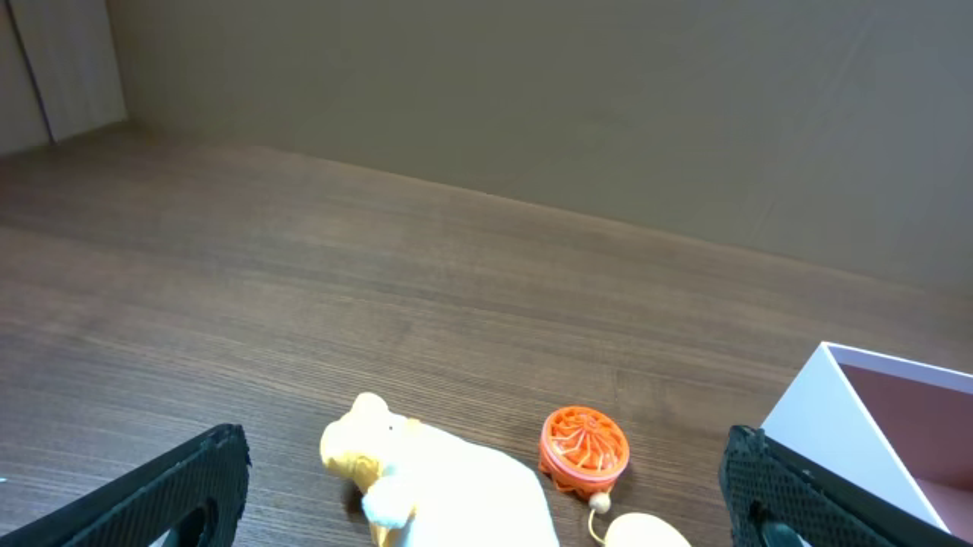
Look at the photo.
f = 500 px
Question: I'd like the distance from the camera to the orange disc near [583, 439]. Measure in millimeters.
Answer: 289 millimeters.

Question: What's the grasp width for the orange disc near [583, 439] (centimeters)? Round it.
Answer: 5 centimeters.

